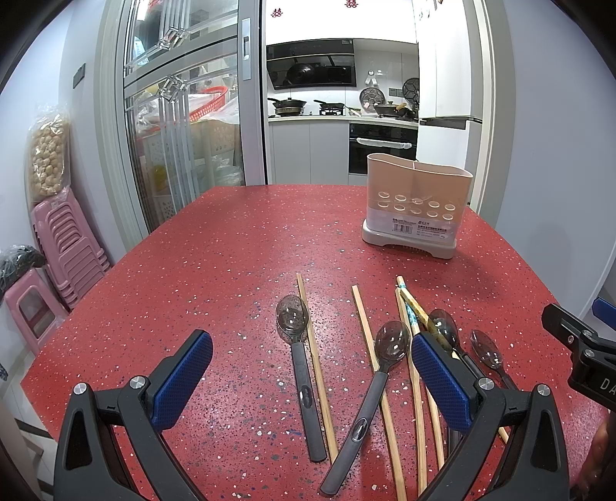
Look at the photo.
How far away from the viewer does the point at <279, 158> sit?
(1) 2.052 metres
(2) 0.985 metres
1
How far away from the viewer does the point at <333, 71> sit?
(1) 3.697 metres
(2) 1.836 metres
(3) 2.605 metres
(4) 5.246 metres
2
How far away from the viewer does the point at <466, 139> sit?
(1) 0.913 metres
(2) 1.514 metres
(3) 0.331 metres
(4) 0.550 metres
4
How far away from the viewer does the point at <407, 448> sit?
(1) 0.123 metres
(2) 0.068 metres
1
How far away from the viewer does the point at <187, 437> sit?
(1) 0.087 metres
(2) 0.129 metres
2
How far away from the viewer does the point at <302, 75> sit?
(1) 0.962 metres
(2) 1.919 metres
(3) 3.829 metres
2
